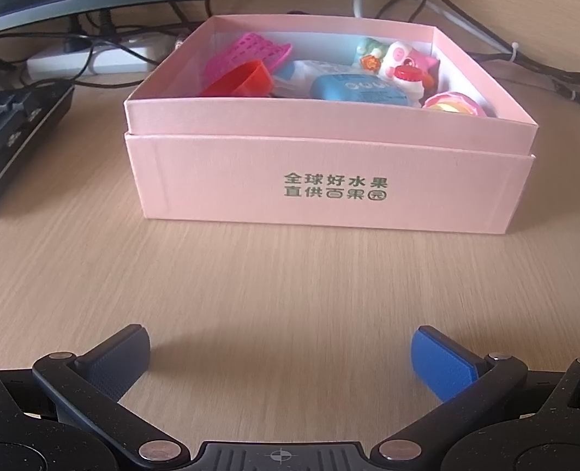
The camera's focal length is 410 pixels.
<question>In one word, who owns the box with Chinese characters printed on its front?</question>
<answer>Unknown</answer>
<question>quick q: the pink cardboard box at column 328, row 179 farther from cam than the blue packet at column 358, row 89? Reply YES or NO.</question>
<answer>NO</answer>
<question>I want to know how far point column 544, row 171 is from the camera. (in cm) Tell me briefly.</question>
<answer>It's 25.6 cm away.</answer>
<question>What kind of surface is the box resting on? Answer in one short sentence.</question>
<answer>It is resting on a light brown surface with a wood-grain look.</answer>
<question>Is point column 288, row 269 more in the foreground than the red cup at column 243, row 79? Reply YES or NO.</question>
<answer>YES</answer>
<question>Give me the depth of point column 73, row 188. (in cm) Tell me briefly.</question>
<answer>Around 22.8 cm.</answer>
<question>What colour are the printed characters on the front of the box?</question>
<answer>Dark green</answer>
